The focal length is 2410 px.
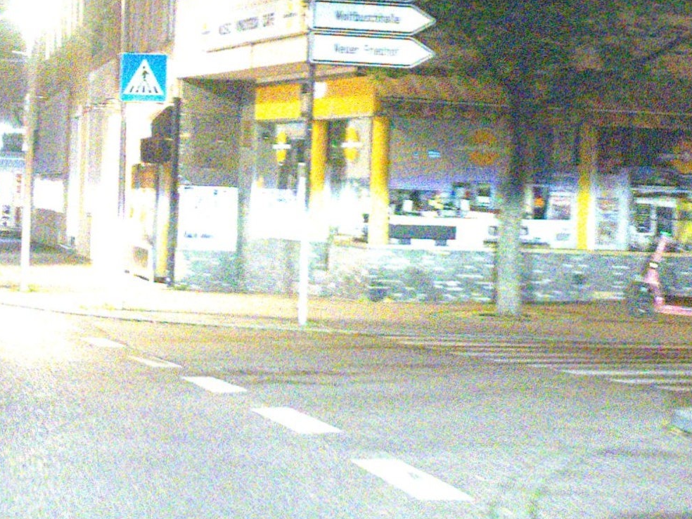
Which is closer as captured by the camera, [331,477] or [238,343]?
[331,477]

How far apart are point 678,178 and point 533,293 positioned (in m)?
9.18

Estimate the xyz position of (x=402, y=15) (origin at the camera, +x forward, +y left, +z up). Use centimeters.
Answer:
(2660, -62, 267)

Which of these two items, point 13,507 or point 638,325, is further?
point 638,325

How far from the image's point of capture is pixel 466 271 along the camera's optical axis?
33058 mm

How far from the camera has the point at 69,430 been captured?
13.9 metres

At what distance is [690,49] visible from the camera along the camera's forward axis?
29.7 meters

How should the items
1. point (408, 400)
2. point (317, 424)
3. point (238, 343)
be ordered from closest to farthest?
1. point (317, 424)
2. point (408, 400)
3. point (238, 343)

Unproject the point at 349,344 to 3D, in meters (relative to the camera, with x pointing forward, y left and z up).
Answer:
(23.20, -0.03, -0.81)

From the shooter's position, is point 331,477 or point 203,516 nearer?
point 203,516

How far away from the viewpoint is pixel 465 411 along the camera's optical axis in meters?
15.3

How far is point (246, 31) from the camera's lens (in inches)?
1401

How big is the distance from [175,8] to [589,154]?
43.9 ft

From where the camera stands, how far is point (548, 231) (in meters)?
33.7

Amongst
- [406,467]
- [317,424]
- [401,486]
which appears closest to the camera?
[401,486]

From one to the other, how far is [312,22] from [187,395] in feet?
53.8

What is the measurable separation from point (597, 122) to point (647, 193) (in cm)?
264

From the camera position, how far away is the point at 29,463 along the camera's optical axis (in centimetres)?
1224

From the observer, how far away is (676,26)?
101 feet

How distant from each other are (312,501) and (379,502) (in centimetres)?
34

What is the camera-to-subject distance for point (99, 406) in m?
15.6

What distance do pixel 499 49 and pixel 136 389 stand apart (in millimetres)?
12737

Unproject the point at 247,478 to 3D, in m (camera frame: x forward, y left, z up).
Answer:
(11.81, 0.48, -1.06)
